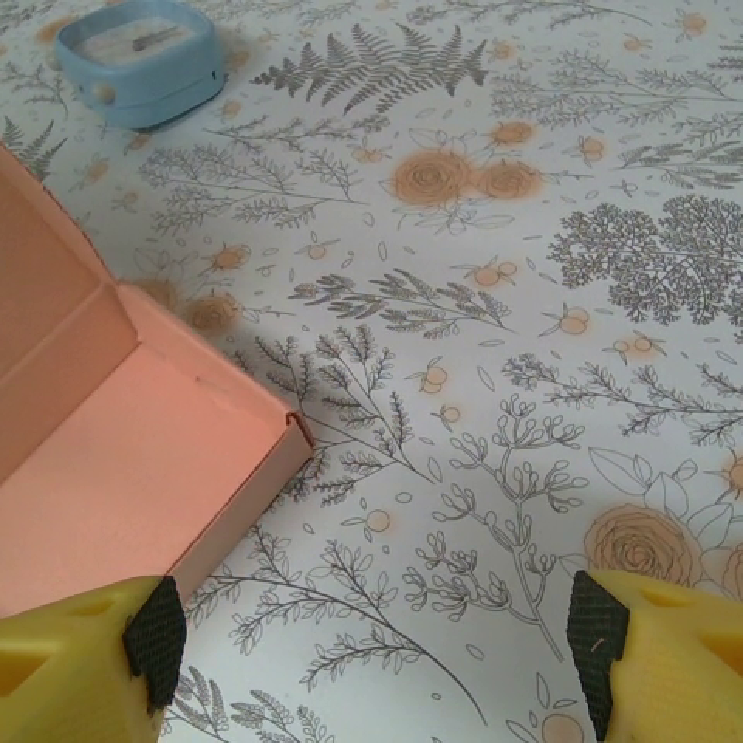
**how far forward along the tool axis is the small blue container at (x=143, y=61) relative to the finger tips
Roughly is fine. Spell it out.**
Thirty-three centimetres.

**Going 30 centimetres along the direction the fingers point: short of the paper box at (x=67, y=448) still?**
No.

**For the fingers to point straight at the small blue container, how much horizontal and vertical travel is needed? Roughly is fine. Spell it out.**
Left thirteen centimetres, then up nine centimetres.

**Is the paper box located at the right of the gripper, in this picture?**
No.

